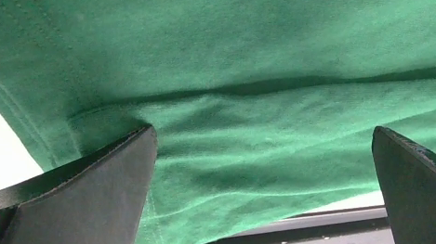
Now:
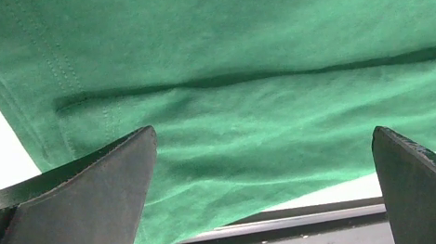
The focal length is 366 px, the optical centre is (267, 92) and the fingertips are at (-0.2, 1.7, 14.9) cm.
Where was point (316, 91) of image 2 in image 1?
[367, 104]
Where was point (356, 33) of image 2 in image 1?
[421, 38]
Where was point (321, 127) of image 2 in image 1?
[362, 137]
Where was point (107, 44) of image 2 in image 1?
[129, 45]
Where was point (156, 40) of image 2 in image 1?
[188, 40]
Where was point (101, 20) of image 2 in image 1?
[124, 19]
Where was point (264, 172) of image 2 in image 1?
[296, 182]
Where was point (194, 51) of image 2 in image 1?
[232, 54]
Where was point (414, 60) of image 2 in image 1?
out of view
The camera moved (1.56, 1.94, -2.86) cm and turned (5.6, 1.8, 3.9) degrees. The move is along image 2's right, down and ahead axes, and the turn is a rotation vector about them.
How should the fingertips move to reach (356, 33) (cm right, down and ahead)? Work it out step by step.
In image 1: (421, 38)
Lens distortion: small
With the camera's turn undone = (421, 38) rotated by (-5.6, -1.8, -3.9) degrees = (403, 65)
Disparity in x = 403 - 356 = 47 px
Pixels from centre = 403 - 267 = 136 px
Depth = (focal length * move right - pixels from centre * move ahead) / disparity = (366 * 1.56 - 136 * (-2.86)) / 47 = (570.96 - (-388.96)) / 47 = 959.92 / 47 = 20.4 cm
Right of the camera = (x - centre x) * depth / focal length = (356 - 267) * 20.4 / 366 = 5.0 cm
Down from the camera = (y - centre y) * depth / focal length = (33 - 92) * 20.4 / 366 = -3.3 cm
Offset = (right, down, depth) - fingertips = (5.0, -3.3, 20.4) - (-0.2, 1.7, 14.9) = (5.2, -5.0, 5.5) cm
Between the fingers? no
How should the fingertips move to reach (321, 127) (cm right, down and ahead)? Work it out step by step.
In image 1: (362, 137)
Lens distortion: small
With the camera's turn undone = (362, 137) rotated by (-5.6, -1.8, -3.9) degrees = (355, 167)
Disparity in y = 167 - 127 = 40 px
Pixels from centre = 167 - 92 = 75 px
Depth = (focal length * move down - pixels from centre * move ahead) / disparity = (366 * 1.94 - 75 * (-2.86)) / 40 = (710.04 - (-214.5)) / 40 = 924.54 / 40 = 23.1 cm
Right of the camera = (x - centre x) * depth / focal length = (321 - 267) * 23.1 / 366 = 3.4 cm
Down from the camera = (y - centre y) * depth / focal length = (127 - 92) * 23.1 / 366 = 2.2 cm
Offset = (right, down, depth) - fingertips = (3.4, 2.2, 23.1) - (-0.2, 1.7, 14.9) = (3.6, 0.5, 8.2) cm
Between the fingers? no
